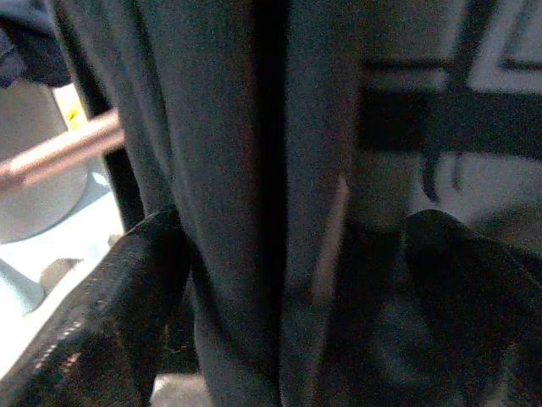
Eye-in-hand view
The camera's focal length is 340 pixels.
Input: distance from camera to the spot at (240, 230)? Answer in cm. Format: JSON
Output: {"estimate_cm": 7.0}
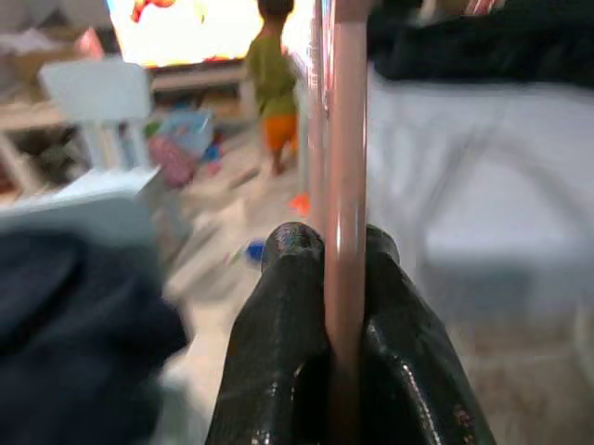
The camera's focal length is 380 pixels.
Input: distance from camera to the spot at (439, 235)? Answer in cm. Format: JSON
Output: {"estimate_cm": 15.8}
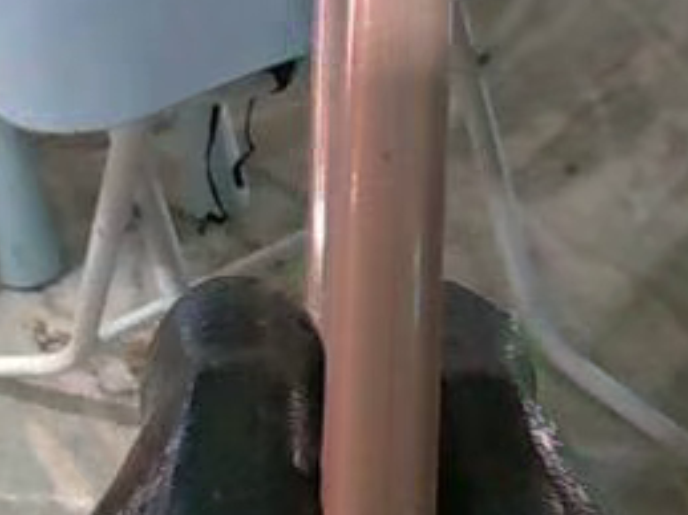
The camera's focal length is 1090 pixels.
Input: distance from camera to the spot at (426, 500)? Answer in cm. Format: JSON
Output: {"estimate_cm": 6.2}
